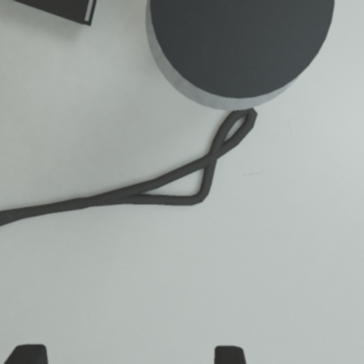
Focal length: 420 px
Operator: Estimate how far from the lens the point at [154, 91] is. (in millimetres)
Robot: 209 mm
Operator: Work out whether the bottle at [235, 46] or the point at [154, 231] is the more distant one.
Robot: the point at [154, 231]
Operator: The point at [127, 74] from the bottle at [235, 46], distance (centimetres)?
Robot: 14.6 cm
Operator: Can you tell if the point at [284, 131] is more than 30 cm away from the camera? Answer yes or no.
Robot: no
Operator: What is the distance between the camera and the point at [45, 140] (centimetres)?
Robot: 22.1 cm
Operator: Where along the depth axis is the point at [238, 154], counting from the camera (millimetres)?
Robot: 215 mm
